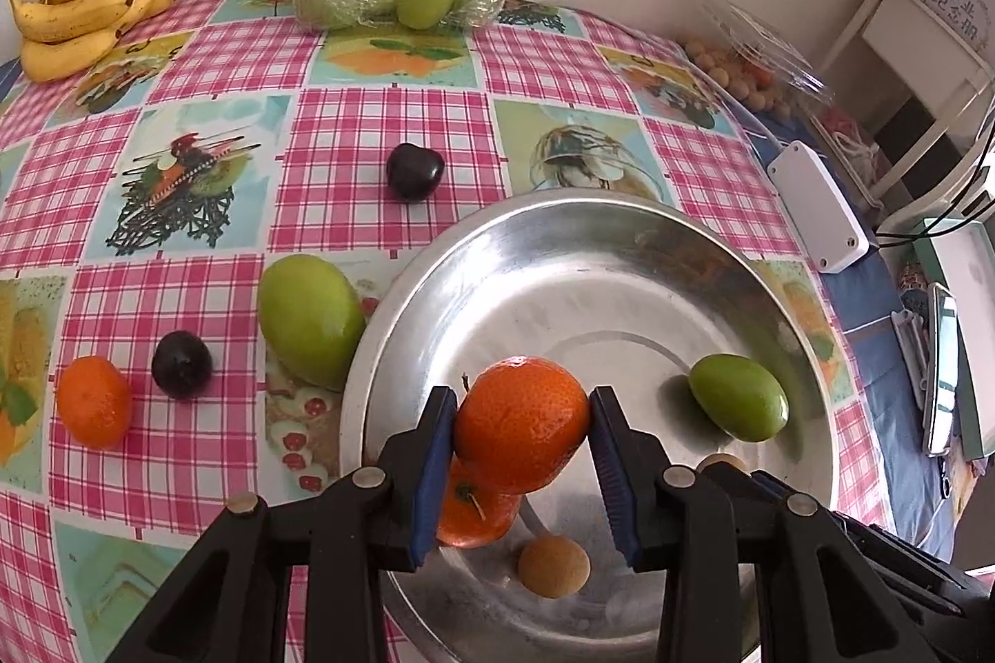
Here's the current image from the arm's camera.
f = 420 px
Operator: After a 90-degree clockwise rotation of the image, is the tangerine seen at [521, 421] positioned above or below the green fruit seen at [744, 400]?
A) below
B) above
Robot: B
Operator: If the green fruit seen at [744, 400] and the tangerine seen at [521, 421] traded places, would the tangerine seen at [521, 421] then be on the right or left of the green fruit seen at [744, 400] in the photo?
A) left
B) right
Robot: B
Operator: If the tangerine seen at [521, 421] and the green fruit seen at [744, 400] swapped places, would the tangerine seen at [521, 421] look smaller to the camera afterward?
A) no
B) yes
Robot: B
